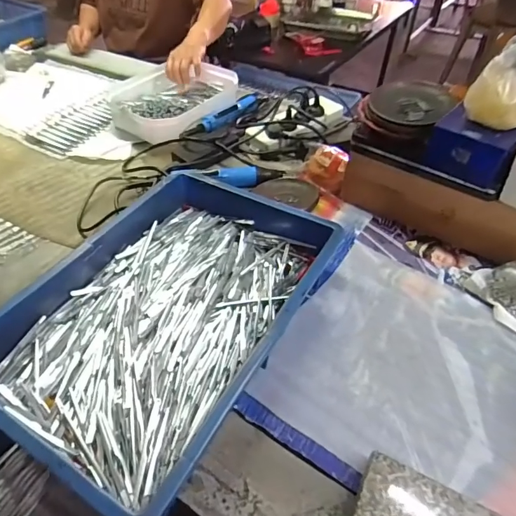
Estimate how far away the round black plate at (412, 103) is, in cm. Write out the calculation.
Endpoints: (366, 102), (458, 102)
True span ≈ 13.6 cm
Apparent span = 458 - 366 = 92 px
Focal length ≈ 420 px
Distance = focal length * true span / apparent span = 420 * 13.6 / 92 = 62.1 cm
